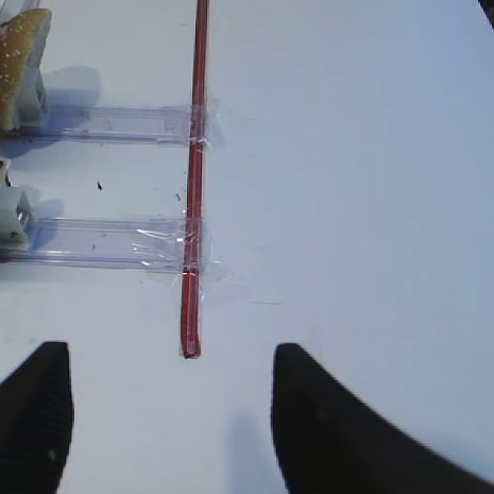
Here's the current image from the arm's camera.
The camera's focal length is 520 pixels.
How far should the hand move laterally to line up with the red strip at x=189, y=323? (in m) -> 0.011m to the right.
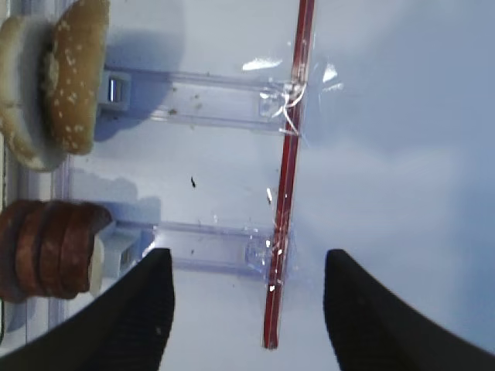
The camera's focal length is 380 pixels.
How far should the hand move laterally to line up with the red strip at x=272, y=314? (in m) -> 0.019m to the right.
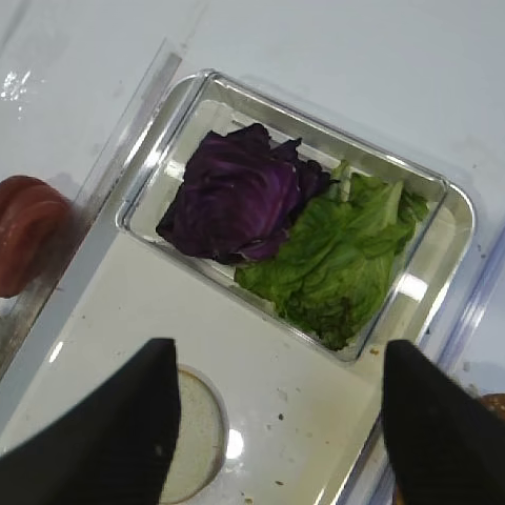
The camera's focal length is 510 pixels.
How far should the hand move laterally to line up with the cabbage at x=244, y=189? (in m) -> 0.025m to the left.
